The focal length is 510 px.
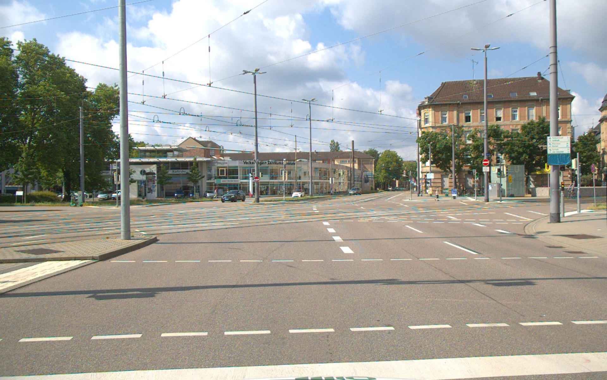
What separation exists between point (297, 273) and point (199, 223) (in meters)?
14.3

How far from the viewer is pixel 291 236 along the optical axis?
17.4 metres

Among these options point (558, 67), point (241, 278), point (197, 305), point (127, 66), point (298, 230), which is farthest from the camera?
point (558, 67)

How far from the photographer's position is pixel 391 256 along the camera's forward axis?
12.4m

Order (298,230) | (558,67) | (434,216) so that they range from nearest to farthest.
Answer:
1. (298,230)
2. (558,67)
3. (434,216)

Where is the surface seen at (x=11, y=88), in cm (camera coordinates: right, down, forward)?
(-3222, -1013, 5532)

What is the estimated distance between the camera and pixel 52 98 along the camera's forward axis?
6177 cm

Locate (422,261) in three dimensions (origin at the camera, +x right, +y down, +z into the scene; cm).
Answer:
(258, 160, 1149)

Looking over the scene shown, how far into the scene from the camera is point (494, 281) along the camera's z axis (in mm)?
9036

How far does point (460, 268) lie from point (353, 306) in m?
4.39

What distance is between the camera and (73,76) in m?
76.9

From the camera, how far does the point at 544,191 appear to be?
69.9 metres

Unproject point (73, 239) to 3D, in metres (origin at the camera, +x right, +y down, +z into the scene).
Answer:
(-7.43, 1.59, 16.12)

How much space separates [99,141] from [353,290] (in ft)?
231

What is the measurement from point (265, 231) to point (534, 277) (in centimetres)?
1109

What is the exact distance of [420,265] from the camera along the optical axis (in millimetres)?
10878

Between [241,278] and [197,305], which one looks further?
[241,278]

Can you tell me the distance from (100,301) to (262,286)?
2511mm

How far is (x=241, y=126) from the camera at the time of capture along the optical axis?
32.8 m

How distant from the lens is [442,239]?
16.8 m

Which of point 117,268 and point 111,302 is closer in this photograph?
point 111,302

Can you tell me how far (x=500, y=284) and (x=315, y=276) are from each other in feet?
10.7

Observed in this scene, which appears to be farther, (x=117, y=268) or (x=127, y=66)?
(x=127, y=66)
